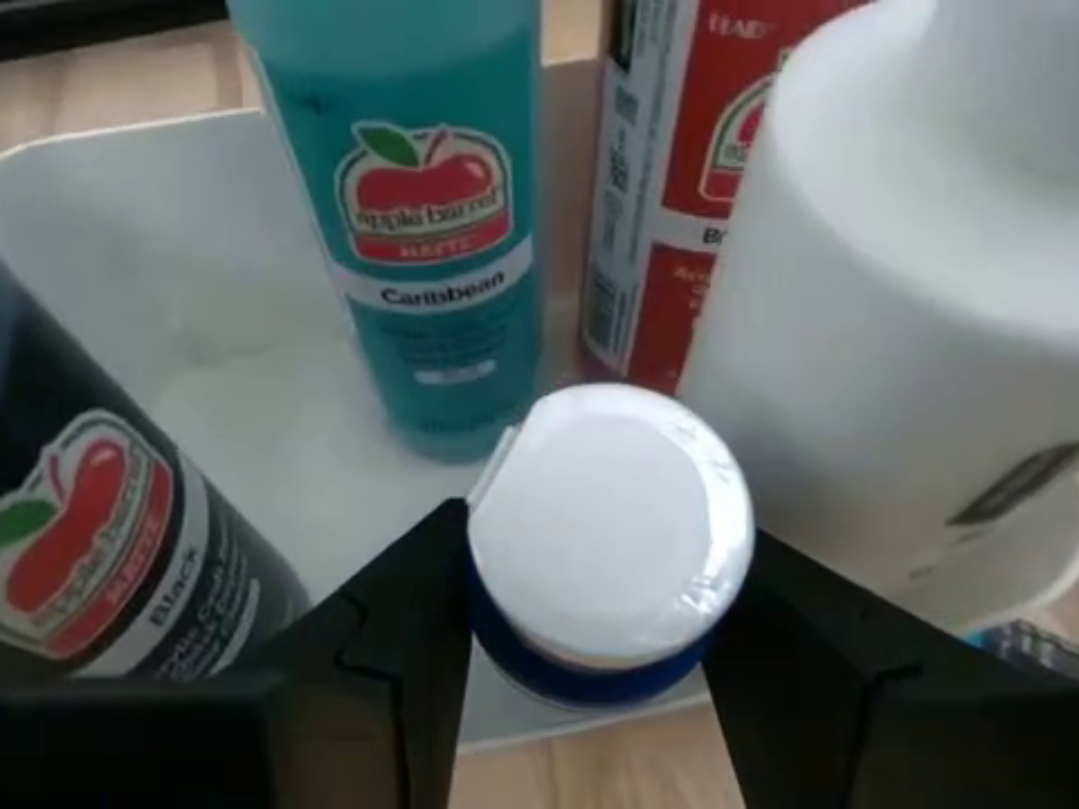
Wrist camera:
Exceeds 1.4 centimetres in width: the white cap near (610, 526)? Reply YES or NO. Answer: YES.
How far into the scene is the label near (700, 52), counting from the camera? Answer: 12.3 centimetres.
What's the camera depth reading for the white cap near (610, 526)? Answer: Depth: 7.0 centimetres.
